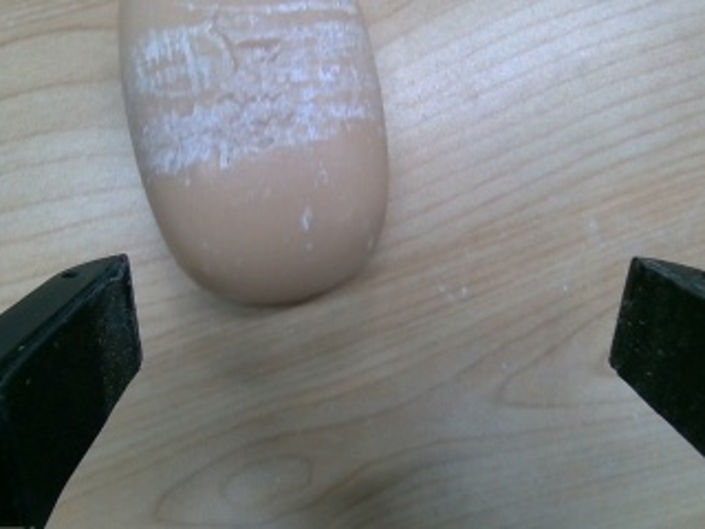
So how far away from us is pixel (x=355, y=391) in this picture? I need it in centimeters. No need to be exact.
approx. 13 centimeters
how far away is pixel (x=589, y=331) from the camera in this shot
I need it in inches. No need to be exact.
approx. 5 inches
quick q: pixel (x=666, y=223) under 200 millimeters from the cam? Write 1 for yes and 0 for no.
1
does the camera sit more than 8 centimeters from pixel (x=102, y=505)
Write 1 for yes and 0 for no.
1
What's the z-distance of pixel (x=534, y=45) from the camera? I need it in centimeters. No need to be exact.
approx. 13 centimeters
